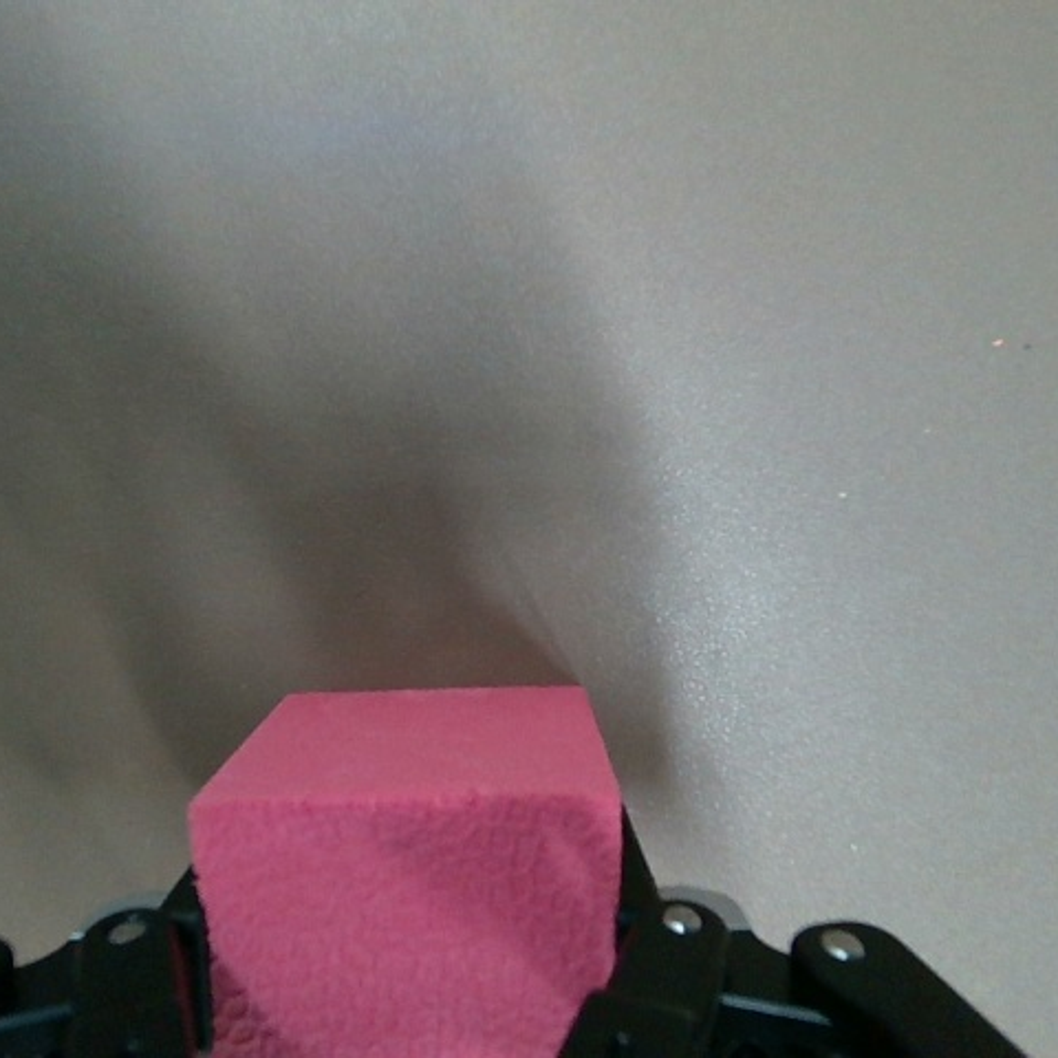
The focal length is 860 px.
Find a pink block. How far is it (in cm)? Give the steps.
Position in the image: (408, 849)
Edge pixels: (199, 872), (618, 872)
Size in the image = 618 - 199 = 419 px
Real size ≈ 5.7 cm
Depth = focal length · real size / size in the image = 860 · 5.7 / 419 = 11.7 cm
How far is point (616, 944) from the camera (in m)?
0.118
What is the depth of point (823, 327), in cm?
16.4
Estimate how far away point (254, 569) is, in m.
0.171
